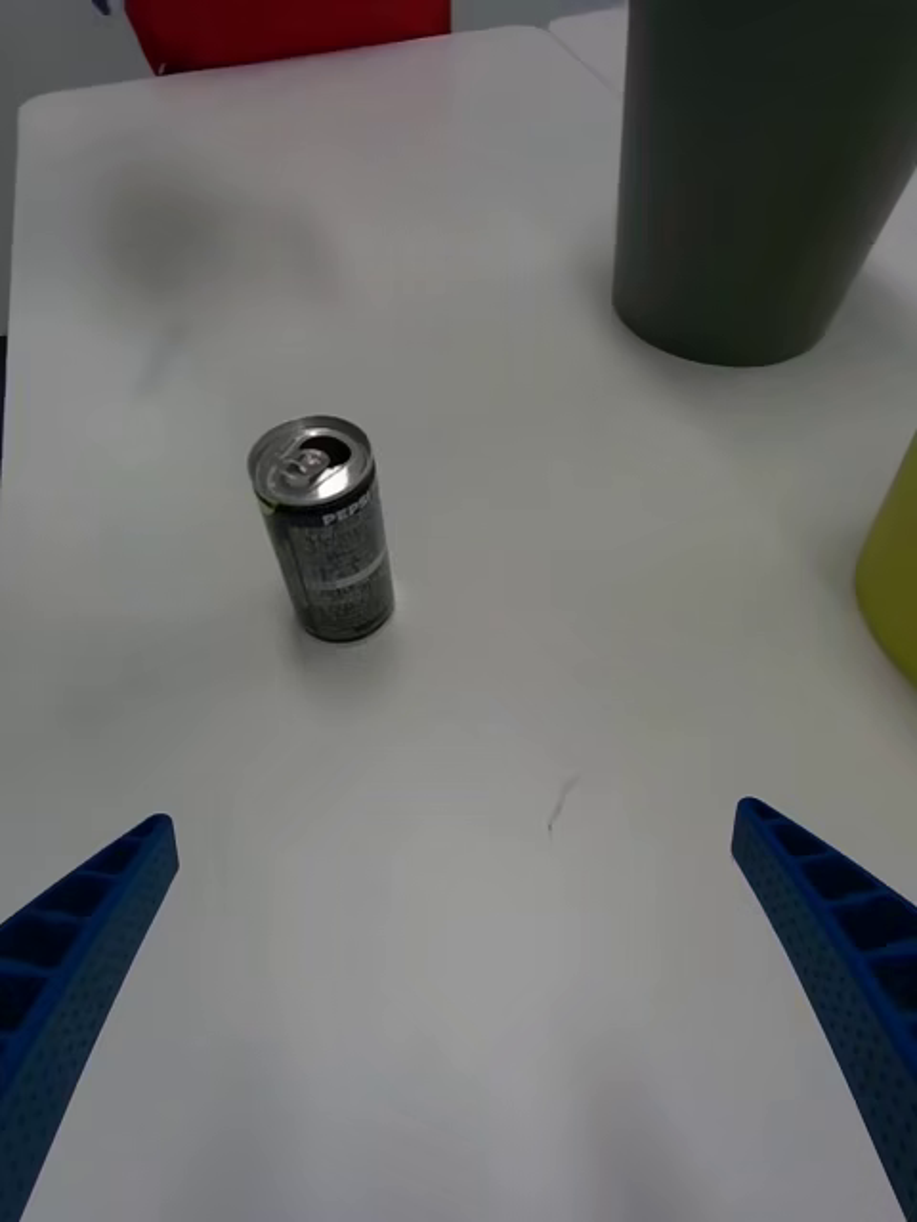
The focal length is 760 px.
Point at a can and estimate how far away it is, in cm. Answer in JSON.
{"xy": [316, 493], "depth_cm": 29.9}
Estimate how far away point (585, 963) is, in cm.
29.0
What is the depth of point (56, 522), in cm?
41.6
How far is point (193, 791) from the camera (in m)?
0.33
